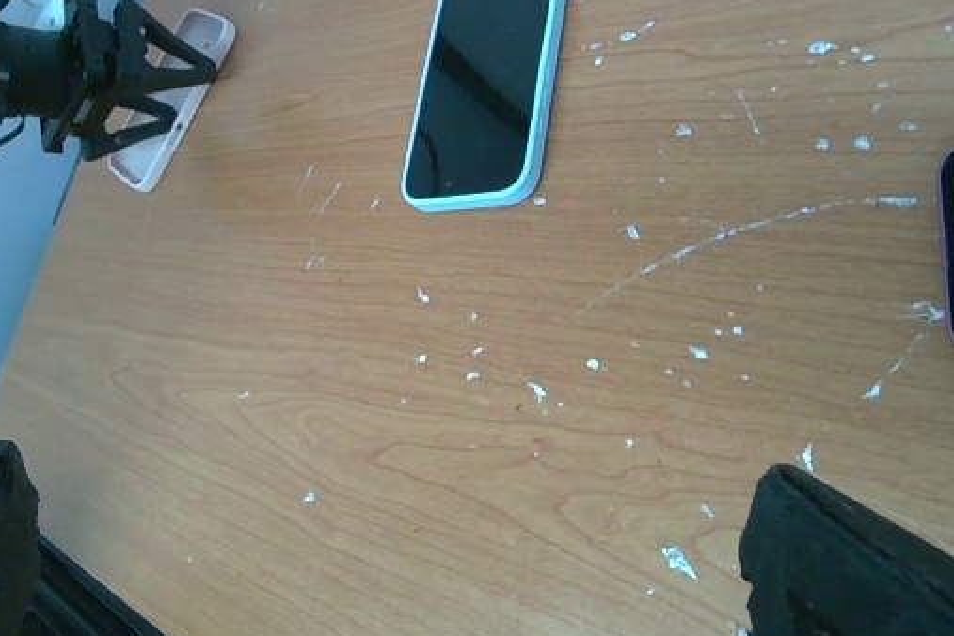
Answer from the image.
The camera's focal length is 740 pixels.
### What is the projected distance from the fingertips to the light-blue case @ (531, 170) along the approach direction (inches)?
9.3

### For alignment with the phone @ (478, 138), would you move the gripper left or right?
right

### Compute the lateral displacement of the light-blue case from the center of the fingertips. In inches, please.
right: 2.4

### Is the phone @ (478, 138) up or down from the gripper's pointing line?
down

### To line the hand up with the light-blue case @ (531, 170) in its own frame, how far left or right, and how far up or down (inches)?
right: 2.4 and down: 2.2

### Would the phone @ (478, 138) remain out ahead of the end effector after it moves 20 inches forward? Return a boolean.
False

